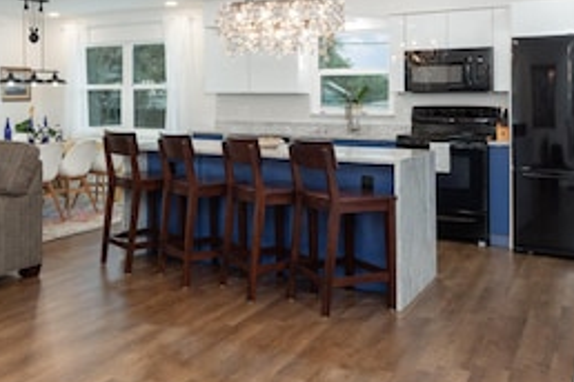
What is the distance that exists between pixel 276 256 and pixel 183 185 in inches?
34.4

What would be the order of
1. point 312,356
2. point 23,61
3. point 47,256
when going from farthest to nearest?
point 23,61
point 47,256
point 312,356

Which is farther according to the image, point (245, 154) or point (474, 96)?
point (474, 96)

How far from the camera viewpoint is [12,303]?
4154mm

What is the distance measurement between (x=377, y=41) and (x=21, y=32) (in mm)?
5082

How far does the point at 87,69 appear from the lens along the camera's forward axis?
920 cm

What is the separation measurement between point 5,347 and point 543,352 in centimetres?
284

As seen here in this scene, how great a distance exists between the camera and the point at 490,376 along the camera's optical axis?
11.6ft

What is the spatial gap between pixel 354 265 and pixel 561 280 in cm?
165

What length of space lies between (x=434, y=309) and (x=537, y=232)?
78.2 inches

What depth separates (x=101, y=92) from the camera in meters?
9.18

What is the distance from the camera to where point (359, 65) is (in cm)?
712

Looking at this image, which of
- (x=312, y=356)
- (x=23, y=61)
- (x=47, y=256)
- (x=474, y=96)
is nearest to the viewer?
(x=312, y=356)

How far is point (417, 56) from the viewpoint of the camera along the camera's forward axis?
6.69m

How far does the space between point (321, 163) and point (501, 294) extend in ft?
5.60

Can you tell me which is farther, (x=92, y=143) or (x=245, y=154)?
(x=92, y=143)

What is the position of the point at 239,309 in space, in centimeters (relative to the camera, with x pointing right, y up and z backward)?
(-33, -73, -426)

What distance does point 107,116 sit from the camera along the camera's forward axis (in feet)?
30.2

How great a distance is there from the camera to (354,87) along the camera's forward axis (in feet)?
23.7

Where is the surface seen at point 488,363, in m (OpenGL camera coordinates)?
(0.96, -0.84, -3.69)

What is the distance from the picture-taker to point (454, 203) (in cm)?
647

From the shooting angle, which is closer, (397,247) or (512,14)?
(397,247)

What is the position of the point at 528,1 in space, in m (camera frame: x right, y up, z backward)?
(2.05, 1.68, -6.02)
